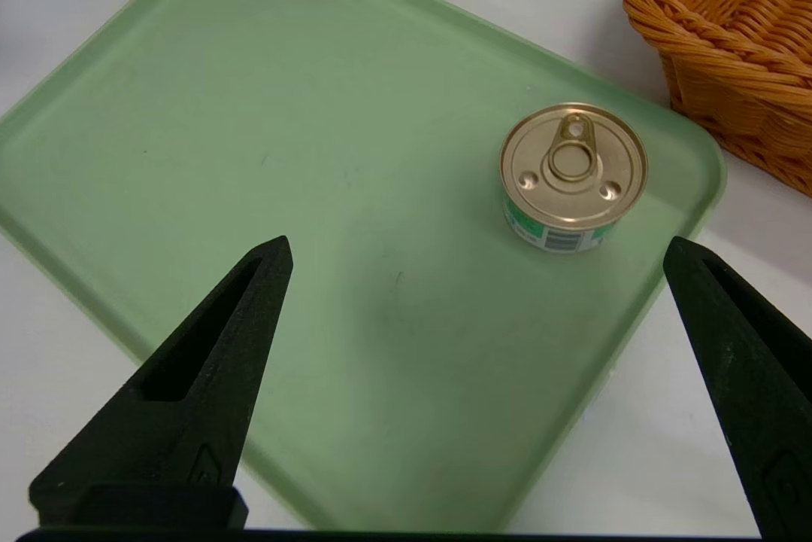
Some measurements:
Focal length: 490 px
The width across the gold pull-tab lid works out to 0.8 inches.
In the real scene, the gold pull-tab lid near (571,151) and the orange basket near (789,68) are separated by 3.3 inches, point to point.
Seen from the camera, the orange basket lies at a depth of 6.7 inches.
